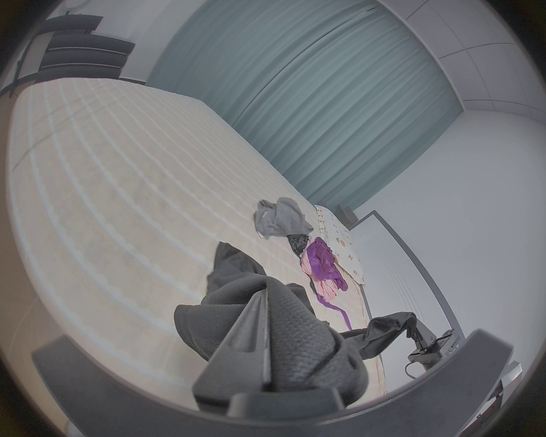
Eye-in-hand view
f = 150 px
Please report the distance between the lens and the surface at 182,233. 30.1cm
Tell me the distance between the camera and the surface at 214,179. 51.1cm
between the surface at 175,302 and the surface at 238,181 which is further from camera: the surface at 238,181
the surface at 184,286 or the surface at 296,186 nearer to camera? the surface at 184,286
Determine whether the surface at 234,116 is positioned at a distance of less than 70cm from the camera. no
